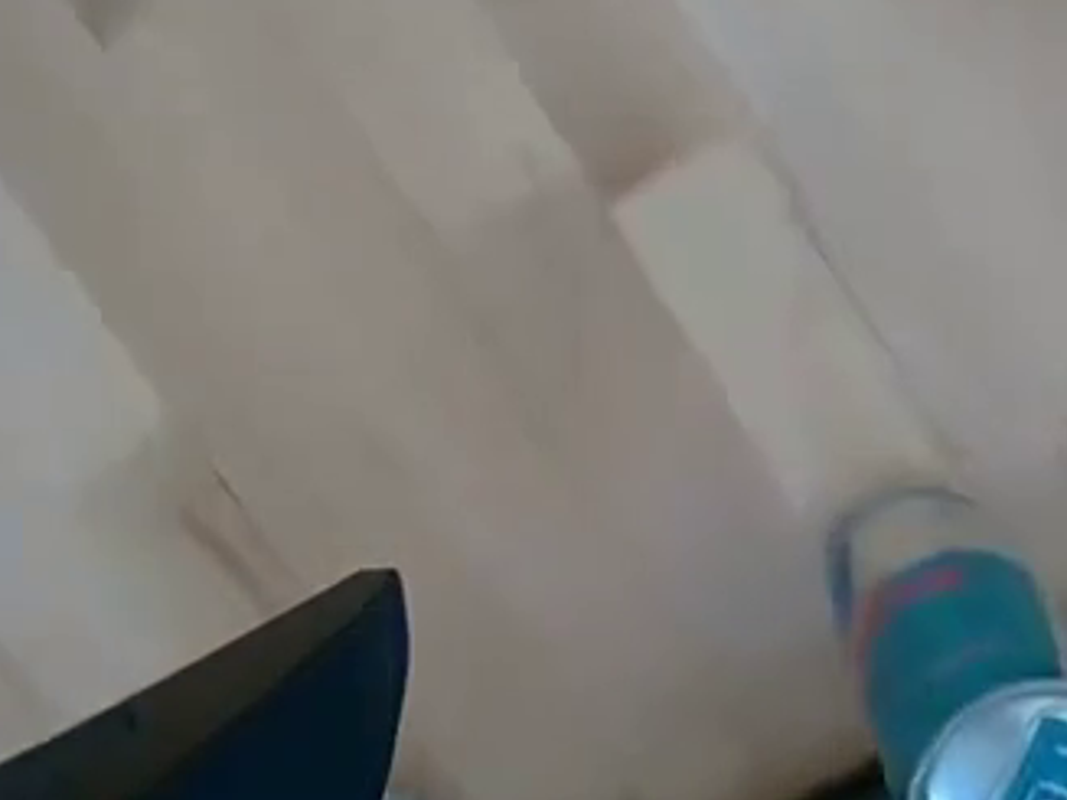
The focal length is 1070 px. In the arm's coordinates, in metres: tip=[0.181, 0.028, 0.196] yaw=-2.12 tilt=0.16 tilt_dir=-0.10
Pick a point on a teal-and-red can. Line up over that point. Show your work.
Teal-and-red can: pixel (1000, 733)
Where the gripper would land: (762, 357)
Gap right in the image ~ 0.044 m
Gap up in the image ~ -0.051 m
Image right, in the arm's axes = (cos(yaw), sin(yaw)) = (cos(-2.12), sin(-2.12)) = (-0.522, -0.853)
Image up, in the arm's axes = (-sin(yaw), cos(yaw)) = (0.853, -0.522)
Move = gap right * image right + gap up * image up = 0.044 * (-0.522, -0.853) + (-0.051) * (0.853, -0.522) = (-0.066, -0.011) m
Goal = tip + move = (0.181, 0.028) + (-0.066, -0.011) = (0.115, 0.017) m
Distance to move = sqrt((-0.066)**2 + (-0.011)**2) = 0.067 m
Lined up before moving (within 0.02 m)? 0.067 >= 0.02, so no
